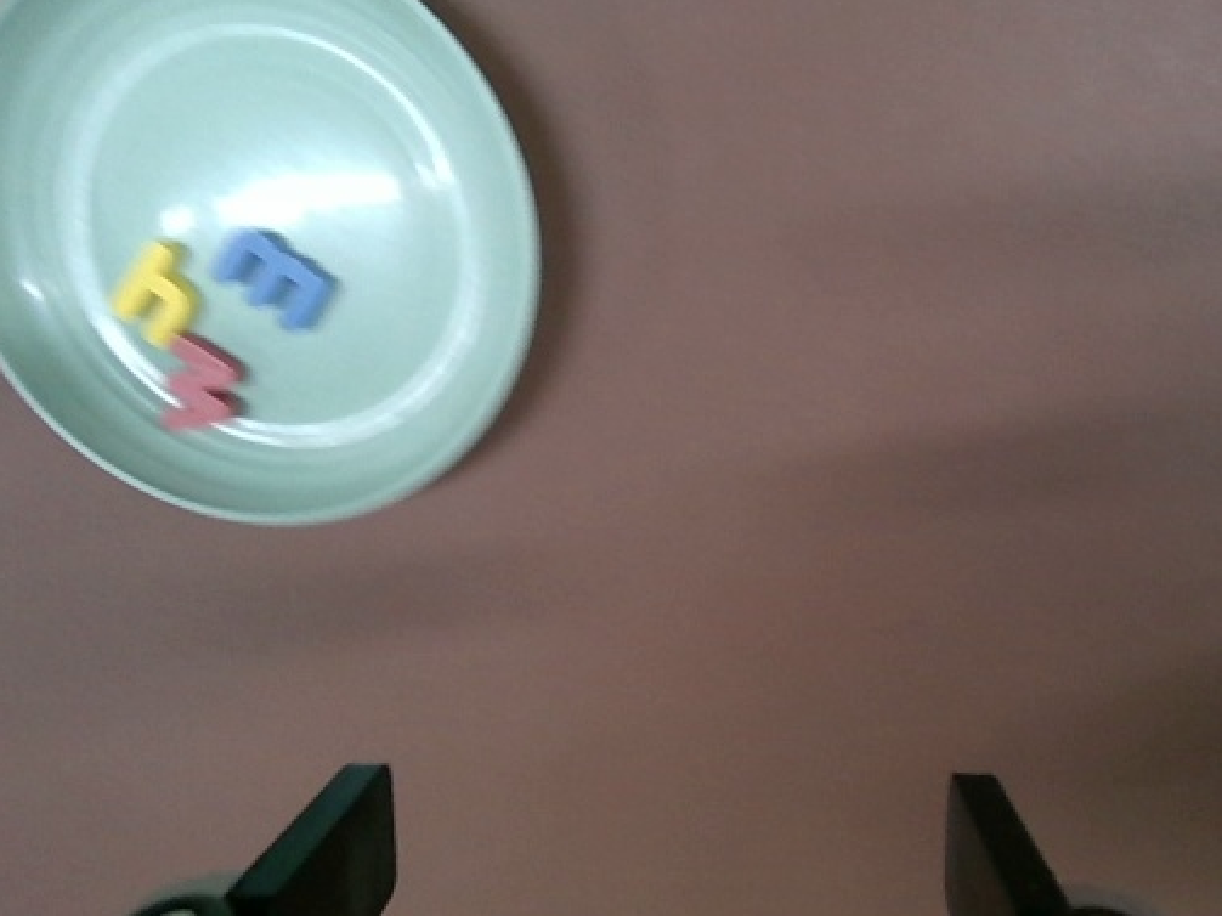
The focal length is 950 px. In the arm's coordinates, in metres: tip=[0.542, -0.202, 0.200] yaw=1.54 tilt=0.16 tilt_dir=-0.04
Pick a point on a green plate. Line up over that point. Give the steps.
Green plate: pixel (193, 76)
Spot straight below the gripper: (705, 493)
Offset right in the picture ≈ -0.172 m
Offset up in the picture ≈ 0.154 m
Picture right, in the arm's axes = (cos(yaw), sin(yaw)) = (cos(1.54), sin(1.54)) = (0.031, 1.000)
Picture up, in the arm's axes = (-sin(yaw), cos(yaw)) = (-1.000, 0.031)
Move = offset right · picture right + offset up · picture up = -0.172 · (0.031, 1.000) + 0.154 · (-1.000, 0.031) = (-0.159, -0.167) m
Goal = tip + move = (0.542, -0.202) + (-0.159, -0.167) = (0.383, -0.369) m
Distance to move = √((-0.159)² + (-0.167)²) = 0.231 m
Lined up before moving (within 0.02 m)? 0.231 ≥ 0.02, so no
